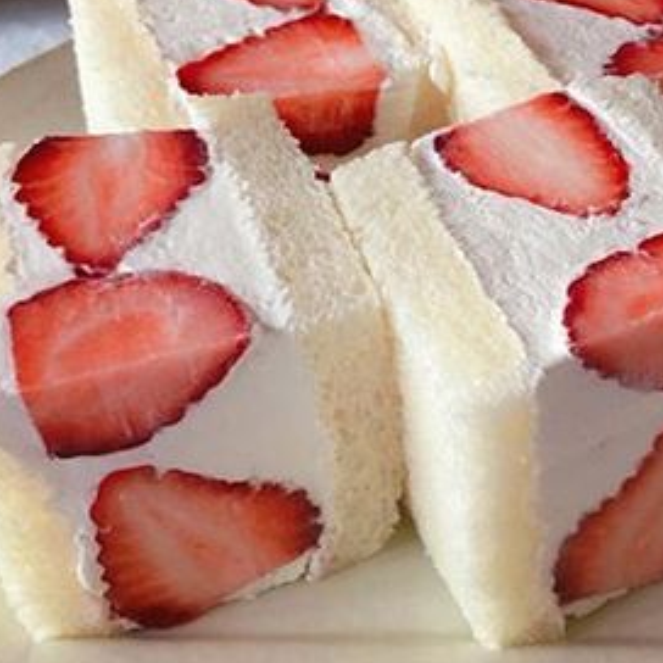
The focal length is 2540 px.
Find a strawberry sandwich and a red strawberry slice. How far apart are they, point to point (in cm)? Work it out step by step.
Strawberry sandwich: at (581, 347), depth ≈ 30.2 cm
Red strawberry slice: at (123, 357), depth ≈ 30.1 cm
Offset in the image plane ≈ 5.4 cm
Depth offset = 30.2 − 30.1 = 0.1 cm
Straight-line distance = √(offset in the image plane² + depth offset²) = √(5.4² + 0.1²) = 5.4 cm
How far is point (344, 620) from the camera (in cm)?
32.3
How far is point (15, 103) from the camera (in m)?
0.391
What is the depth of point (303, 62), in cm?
36.2
